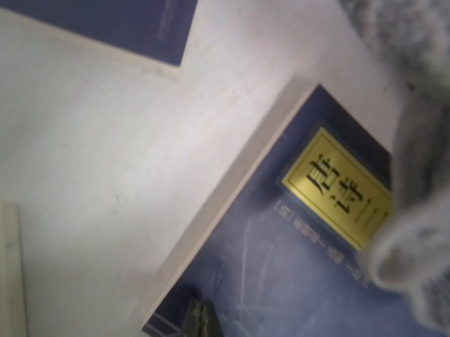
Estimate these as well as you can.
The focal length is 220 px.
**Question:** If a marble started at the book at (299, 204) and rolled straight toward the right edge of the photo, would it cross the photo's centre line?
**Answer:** No

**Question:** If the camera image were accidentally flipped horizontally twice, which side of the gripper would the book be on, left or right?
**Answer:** Right

